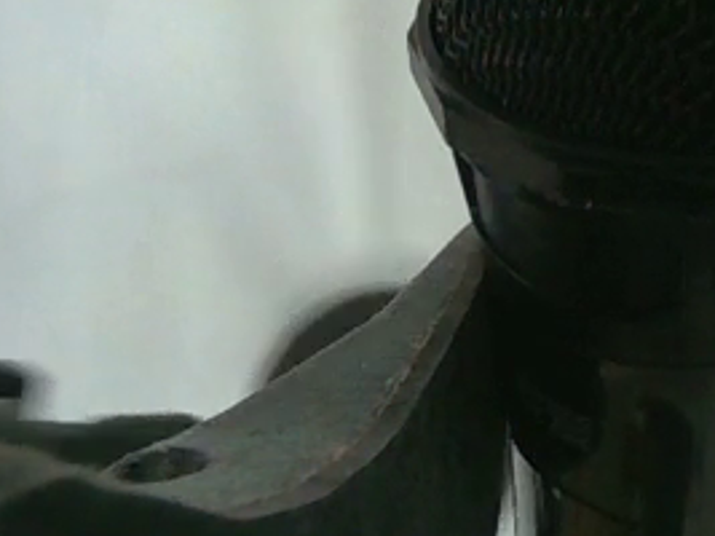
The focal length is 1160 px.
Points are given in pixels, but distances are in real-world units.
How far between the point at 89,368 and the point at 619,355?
0.441m

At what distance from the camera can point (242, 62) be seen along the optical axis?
509 mm

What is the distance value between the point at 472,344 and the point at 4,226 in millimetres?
486

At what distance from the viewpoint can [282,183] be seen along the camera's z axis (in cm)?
49.1

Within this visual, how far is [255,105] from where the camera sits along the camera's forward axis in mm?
503

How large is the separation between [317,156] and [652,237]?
1.262 feet

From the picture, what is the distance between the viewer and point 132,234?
1.740 ft

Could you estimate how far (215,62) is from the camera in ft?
1.697

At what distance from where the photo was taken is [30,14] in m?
0.581

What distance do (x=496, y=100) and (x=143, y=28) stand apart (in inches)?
18.10

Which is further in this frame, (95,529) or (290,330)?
(290,330)

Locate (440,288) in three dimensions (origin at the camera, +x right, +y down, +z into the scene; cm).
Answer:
(0.9, 0.2, 12.1)

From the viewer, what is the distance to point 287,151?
1.610 feet

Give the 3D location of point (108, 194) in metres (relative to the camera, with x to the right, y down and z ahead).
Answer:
(-0.102, -0.034, 0.541)

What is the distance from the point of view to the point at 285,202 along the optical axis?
1.605ft

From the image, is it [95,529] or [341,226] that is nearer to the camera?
[95,529]

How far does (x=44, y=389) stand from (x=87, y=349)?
2.6 centimetres

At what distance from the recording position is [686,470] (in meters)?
0.124

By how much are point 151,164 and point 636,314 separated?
0.437 meters

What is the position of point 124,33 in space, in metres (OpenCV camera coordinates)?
(-0.100, -0.105, 0.547)
